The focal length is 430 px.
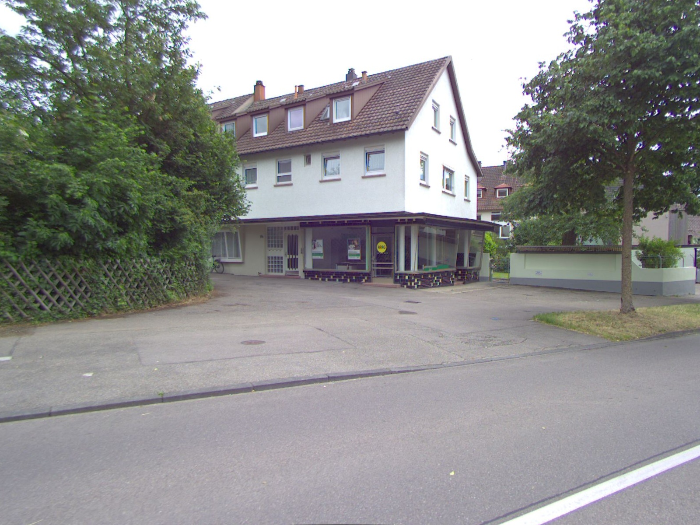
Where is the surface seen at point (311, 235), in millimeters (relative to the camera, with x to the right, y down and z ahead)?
(-1816, -1212, 20288)

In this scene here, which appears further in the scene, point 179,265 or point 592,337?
point 179,265

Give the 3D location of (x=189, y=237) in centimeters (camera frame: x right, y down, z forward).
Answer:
(-467, -70, 1245)

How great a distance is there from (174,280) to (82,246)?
8.90 feet

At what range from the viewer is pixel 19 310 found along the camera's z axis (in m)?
7.90

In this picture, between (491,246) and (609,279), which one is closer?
(609,279)

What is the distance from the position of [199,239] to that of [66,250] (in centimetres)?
433

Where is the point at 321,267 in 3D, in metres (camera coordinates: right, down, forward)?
(-1.32, 0.23, 19.60)

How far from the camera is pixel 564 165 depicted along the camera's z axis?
1219 centimetres

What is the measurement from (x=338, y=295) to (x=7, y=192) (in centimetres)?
870

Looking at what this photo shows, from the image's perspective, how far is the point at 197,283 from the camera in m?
12.9

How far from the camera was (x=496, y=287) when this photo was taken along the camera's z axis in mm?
18452

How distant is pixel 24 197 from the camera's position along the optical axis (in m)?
8.31

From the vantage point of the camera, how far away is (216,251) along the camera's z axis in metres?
23.9

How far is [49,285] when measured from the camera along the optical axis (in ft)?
27.2

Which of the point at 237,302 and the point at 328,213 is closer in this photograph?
the point at 237,302

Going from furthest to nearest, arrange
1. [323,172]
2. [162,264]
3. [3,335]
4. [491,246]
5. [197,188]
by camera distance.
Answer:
[491,246]
[323,172]
[197,188]
[162,264]
[3,335]

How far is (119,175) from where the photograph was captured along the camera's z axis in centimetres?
873

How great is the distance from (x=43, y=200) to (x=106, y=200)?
1638 millimetres

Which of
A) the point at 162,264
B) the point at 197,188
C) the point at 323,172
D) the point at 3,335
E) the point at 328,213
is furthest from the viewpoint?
the point at 323,172

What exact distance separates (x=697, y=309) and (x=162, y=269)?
1491 centimetres

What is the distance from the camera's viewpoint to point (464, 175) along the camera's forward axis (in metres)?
26.3

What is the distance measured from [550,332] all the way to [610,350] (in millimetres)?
1347
